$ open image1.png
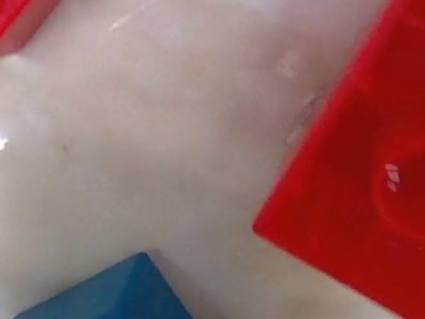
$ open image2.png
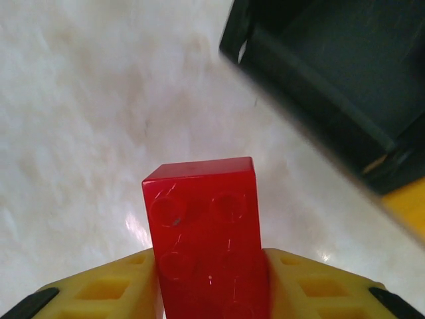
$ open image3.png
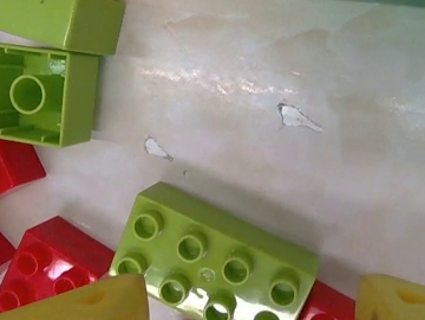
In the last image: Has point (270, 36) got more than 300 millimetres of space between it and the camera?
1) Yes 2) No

2

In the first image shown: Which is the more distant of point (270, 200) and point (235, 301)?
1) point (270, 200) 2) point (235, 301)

2

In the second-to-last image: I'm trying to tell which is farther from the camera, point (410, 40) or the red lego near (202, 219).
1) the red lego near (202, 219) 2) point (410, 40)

2

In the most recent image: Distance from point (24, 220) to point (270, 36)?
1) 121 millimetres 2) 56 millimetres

1

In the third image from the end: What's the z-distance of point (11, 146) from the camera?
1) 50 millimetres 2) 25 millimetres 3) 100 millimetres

3

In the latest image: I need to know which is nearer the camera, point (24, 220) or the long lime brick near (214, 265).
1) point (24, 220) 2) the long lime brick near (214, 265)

2

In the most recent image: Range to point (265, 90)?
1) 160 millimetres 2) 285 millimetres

1

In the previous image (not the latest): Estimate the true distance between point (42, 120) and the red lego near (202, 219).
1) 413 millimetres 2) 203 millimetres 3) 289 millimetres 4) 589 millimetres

2

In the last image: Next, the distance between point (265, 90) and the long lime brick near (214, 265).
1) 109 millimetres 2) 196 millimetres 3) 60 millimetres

3

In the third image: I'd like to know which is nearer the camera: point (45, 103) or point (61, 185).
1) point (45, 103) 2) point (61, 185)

1

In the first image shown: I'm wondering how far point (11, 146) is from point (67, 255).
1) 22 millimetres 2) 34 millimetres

1

